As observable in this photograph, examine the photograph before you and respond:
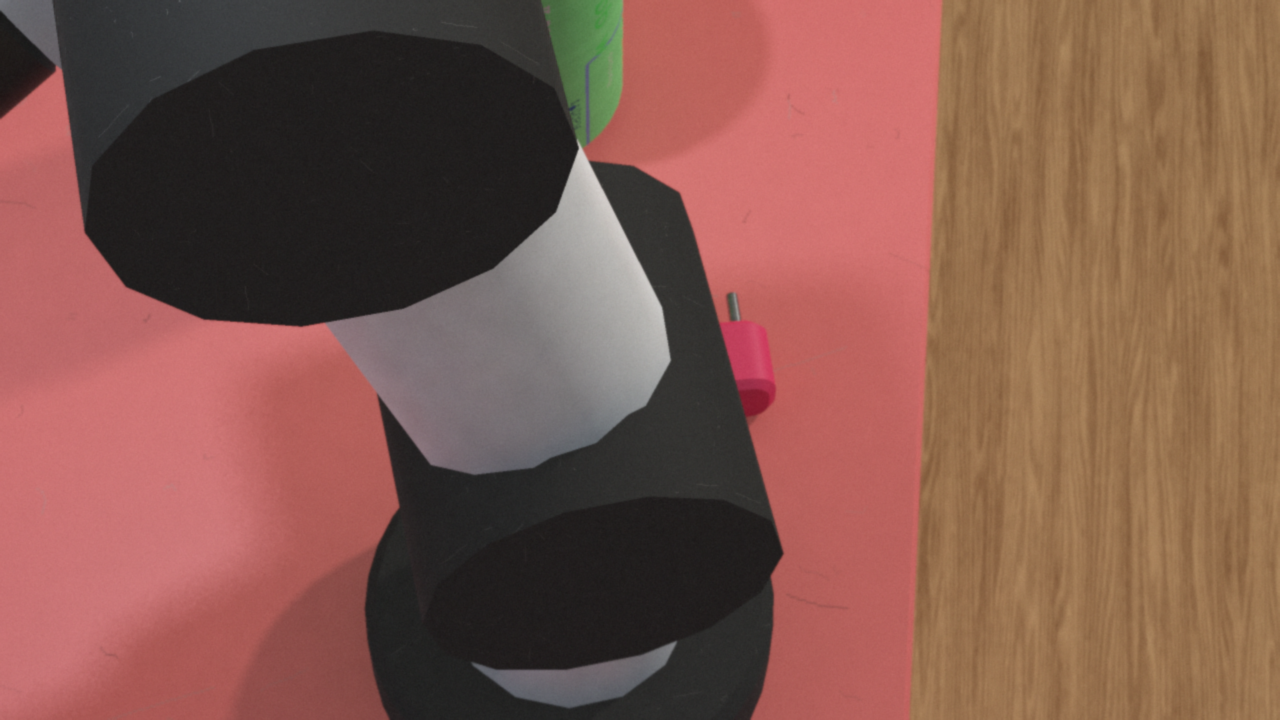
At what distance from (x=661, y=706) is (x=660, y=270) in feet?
0.554

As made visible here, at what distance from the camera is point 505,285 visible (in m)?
0.618

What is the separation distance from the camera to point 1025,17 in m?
2.146

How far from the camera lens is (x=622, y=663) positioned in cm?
81.4

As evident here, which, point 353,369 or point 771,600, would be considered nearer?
point 771,600

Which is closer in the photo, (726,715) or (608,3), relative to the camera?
(726,715)

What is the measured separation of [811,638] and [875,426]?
0.280ft

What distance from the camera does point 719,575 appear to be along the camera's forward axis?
0.735 meters

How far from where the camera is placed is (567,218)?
629mm

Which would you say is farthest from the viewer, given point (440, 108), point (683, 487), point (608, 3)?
point (608, 3)

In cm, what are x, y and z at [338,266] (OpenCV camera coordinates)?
(-6.4, -2.0, 56.2)

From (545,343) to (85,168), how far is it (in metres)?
0.154

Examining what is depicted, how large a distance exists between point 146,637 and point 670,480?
0.266 metres

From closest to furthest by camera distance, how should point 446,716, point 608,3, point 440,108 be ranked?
point 440,108, point 446,716, point 608,3

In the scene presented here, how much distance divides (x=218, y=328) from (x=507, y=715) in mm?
200

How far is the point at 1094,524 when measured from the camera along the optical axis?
1.910 m

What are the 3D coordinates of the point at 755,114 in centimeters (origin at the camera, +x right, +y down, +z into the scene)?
(4.4, -9.3, 99.5)

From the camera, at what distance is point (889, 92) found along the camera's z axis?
1001 millimetres

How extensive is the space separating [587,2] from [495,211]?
363mm

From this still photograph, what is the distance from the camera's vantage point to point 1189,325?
78.64 inches

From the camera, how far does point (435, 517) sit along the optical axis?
707 millimetres

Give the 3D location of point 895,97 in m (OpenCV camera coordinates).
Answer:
(0.097, -0.100, 1.000)

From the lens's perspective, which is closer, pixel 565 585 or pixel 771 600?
pixel 565 585
